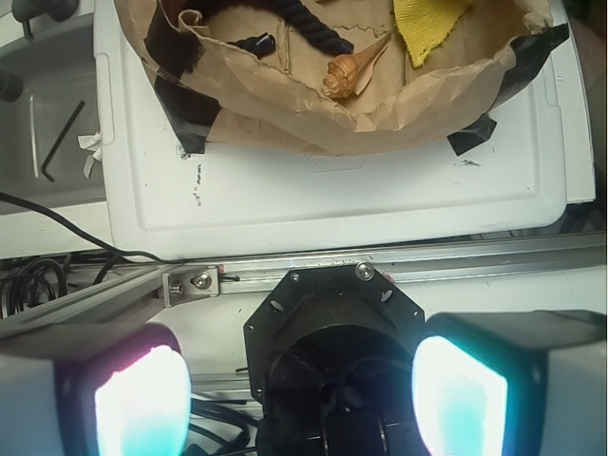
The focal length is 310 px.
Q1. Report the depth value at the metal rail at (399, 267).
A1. approximately 0.289 m

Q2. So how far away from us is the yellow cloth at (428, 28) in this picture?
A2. approximately 0.263 m

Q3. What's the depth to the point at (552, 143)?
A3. approximately 0.272 m

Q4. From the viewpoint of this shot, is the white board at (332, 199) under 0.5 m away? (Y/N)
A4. Y

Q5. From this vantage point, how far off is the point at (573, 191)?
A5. approximately 0.273 m

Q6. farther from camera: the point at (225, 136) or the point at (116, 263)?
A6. the point at (116, 263)

